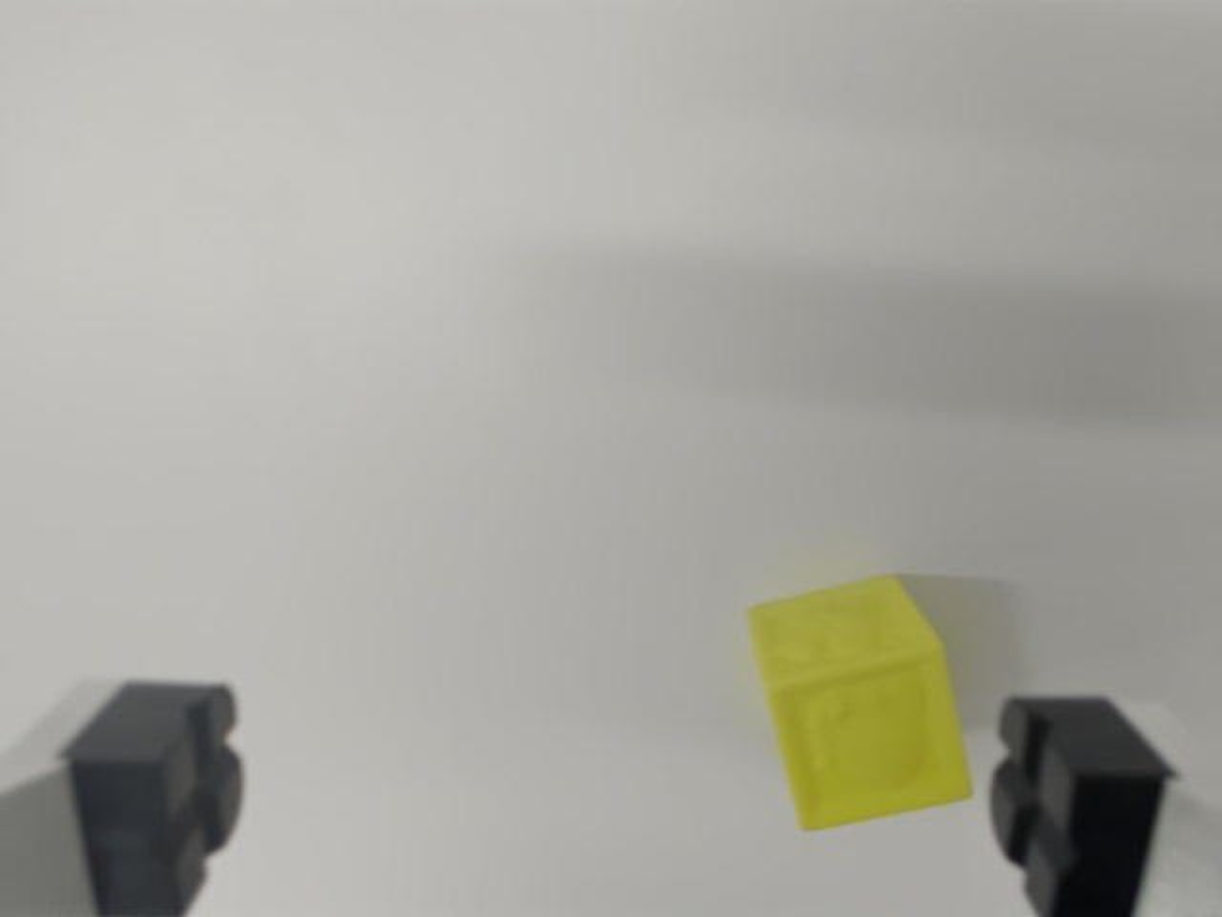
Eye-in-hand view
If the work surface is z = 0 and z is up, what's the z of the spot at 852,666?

The spot at 852,666 is 5.0 cm above the work surface.

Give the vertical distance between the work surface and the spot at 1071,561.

The spot at 1071,561 is 0.0 cm above the work surface.

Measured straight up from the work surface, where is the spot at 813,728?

Relative to the work surface, the height of the spot at 813,728 is 5.1 cm.

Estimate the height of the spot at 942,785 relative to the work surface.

Measured up from the work surface, the spot at 942,785 is at 5.1 cm.

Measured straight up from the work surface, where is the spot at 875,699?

Measured up from the work surface, the spot at 875,699 is at 5.1 cm.

